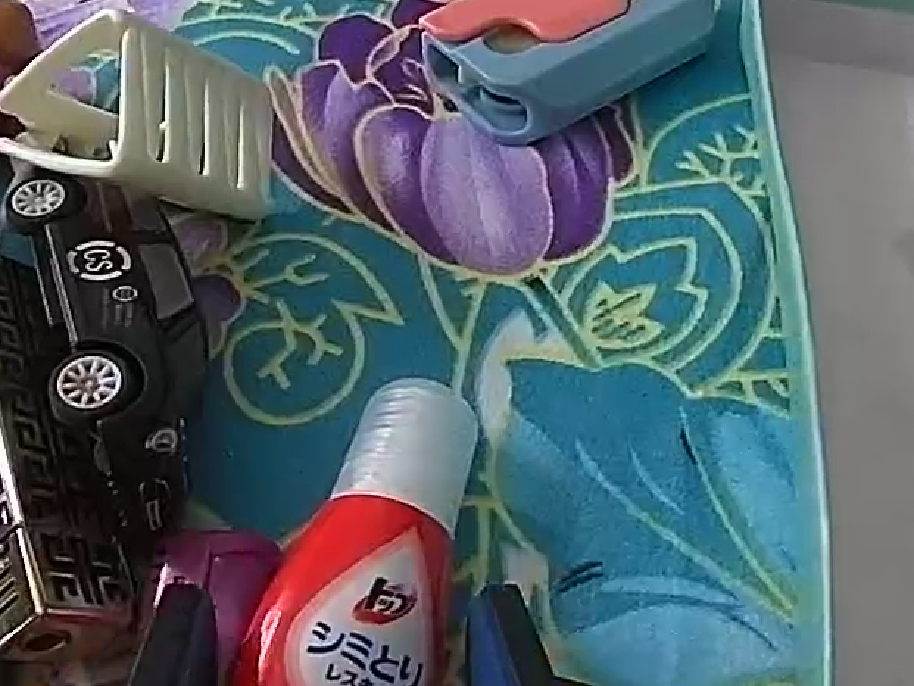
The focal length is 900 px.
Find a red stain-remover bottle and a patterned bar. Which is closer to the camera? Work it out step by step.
Red stain-remover bottle: at (337, 680), depth ~ 11.1 cm
Patterned bar: at (28, 460), depth ~ 13.7 cm
Depths: 11.1 < 13.7
Closer: red stain-remover bottle
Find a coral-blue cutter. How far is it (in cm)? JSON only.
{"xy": [573, 33], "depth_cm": 18.1}
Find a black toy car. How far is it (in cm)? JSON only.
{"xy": [117, 312], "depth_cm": 14.1}
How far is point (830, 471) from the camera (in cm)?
13.3
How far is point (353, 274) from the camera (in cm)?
17.4
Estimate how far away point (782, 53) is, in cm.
18.5
